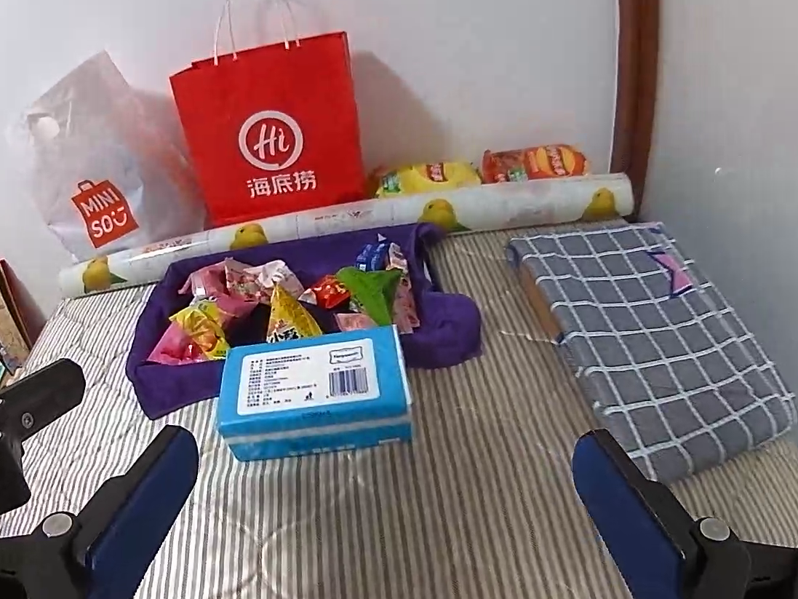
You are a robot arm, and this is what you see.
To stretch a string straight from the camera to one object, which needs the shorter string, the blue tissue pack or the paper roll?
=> The blue tissue pack.
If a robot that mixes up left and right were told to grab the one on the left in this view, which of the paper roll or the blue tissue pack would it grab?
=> The paper roll.
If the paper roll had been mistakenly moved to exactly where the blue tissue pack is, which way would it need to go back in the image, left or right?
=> Right.
